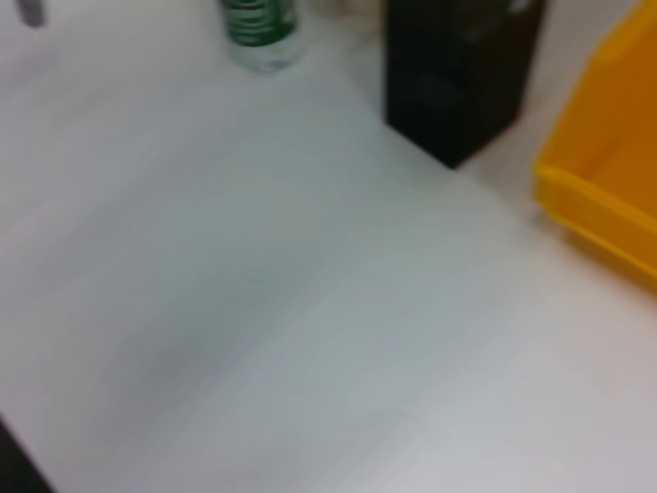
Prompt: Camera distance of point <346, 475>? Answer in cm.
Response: Roughly 33.4 cm from the viewpoint.

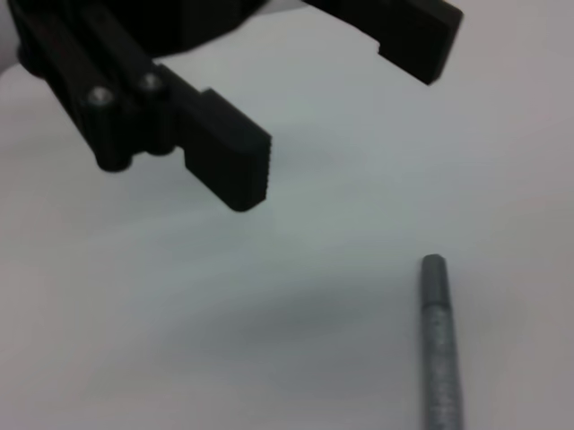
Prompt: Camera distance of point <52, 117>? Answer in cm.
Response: Roughly 42.5 cm from the viewpoint.

